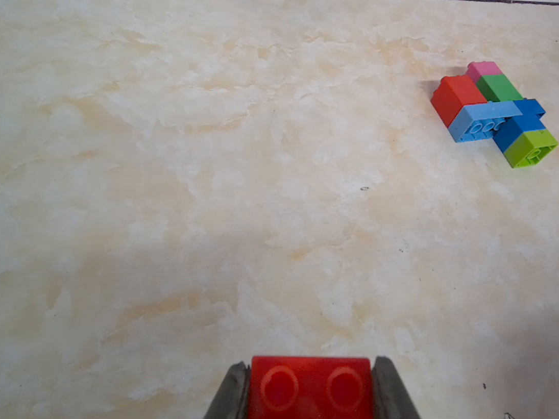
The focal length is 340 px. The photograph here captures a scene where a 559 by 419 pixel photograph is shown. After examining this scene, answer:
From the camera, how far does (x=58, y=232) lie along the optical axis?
0.815ft

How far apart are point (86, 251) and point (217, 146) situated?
12.4cm

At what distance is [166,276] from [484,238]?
260 millimetres

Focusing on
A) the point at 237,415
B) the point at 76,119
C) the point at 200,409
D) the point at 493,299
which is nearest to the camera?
the point at 237,415

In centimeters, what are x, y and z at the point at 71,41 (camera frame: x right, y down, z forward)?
(-19.9, -15.3, 33.8)

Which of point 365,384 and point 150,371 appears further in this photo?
point 150,371

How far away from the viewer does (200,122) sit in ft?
1.023

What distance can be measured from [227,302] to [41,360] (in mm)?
108

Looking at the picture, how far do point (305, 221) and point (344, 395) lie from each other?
0.641 ft

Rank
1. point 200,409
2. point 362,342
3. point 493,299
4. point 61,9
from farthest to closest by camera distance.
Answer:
point 61,9 > point 493,299 > point 362,342 > point 200,409

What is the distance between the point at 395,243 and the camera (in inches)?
10.88

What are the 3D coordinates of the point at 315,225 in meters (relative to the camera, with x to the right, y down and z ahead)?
(0.030, 0.011, 0.276)

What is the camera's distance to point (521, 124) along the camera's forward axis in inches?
12.63

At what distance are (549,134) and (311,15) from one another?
0.293 meters

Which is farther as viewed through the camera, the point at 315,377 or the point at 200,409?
the point at 200,409

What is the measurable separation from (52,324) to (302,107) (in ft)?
0.837

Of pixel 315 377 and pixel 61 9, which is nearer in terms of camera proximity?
pixel 315 377

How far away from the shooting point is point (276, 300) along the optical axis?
9.58 inches

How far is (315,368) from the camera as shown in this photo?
8.7 cm

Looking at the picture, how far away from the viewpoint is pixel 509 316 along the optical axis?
257mm

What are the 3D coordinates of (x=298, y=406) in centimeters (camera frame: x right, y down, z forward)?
(0.5, 4.3, 8.3)

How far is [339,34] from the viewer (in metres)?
0.403

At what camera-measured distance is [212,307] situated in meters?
0.236
